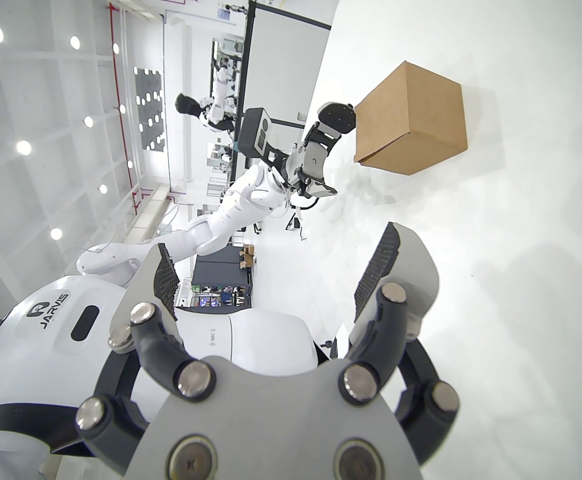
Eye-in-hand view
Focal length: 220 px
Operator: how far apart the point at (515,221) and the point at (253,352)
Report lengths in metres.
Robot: 0.44
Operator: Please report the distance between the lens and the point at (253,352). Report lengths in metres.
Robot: 0.43
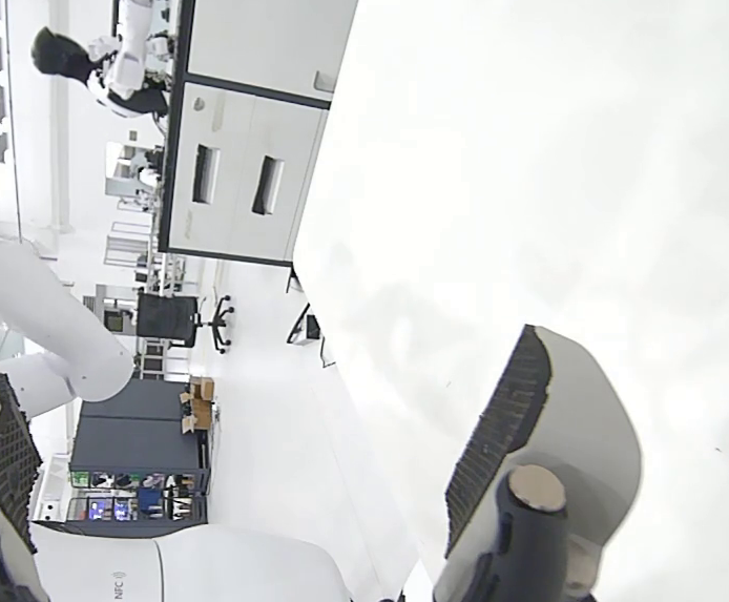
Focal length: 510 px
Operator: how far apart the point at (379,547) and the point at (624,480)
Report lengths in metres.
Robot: 2.11
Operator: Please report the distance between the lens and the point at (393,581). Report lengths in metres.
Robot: 1.82
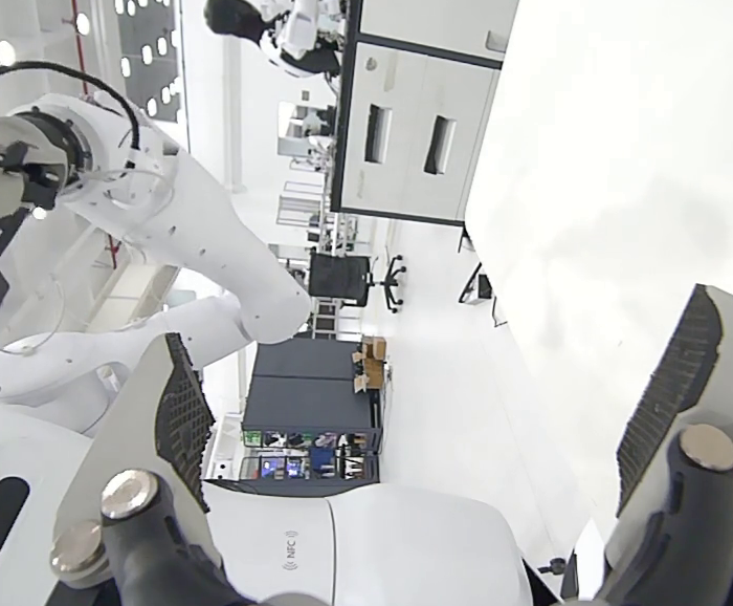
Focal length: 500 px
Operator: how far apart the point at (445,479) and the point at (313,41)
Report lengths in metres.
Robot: 2.68
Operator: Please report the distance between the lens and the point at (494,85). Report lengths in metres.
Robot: 0.96
